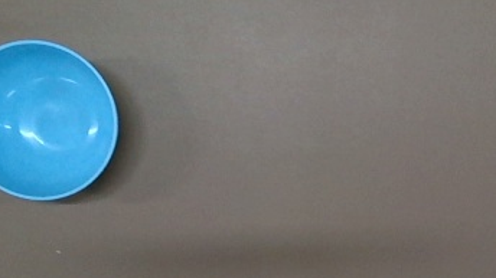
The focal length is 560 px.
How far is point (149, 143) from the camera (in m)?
0.53
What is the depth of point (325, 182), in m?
0.55
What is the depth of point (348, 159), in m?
0.54
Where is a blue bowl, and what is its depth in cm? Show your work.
Position in the image: (35, 111)
Opposite edges: (36, 41), (36, 199)
Span in pixels = 199 - 41 = 158 px
Real span: about 13.5 cm
Distance from the camera = focal length * real span / span in pixels = 560 * 13.5 / 158 = 47.8 cm
